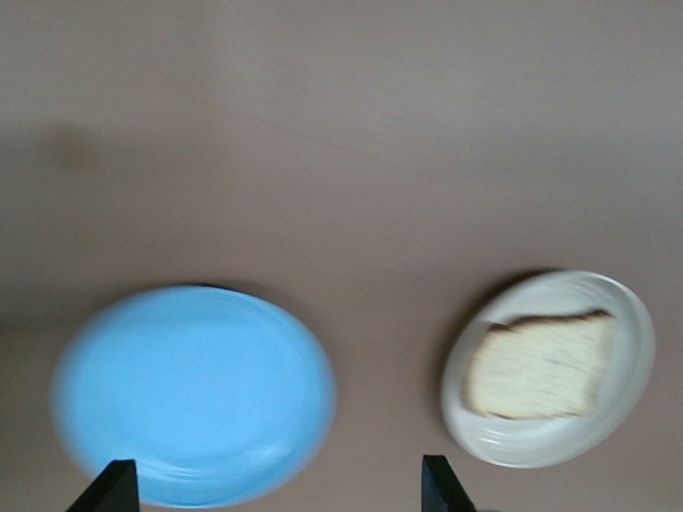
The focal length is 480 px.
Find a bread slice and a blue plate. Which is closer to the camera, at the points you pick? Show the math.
Bread slice: at (536, 367), depth ~ 42.9 cm
Blue plate: at (201, 384), depth ~ 38.5 cm
Compare the depths: 38.5 < 42.9
Closer: blue plate
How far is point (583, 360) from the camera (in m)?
0.436
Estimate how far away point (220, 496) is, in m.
0.412
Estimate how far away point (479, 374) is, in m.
0.418
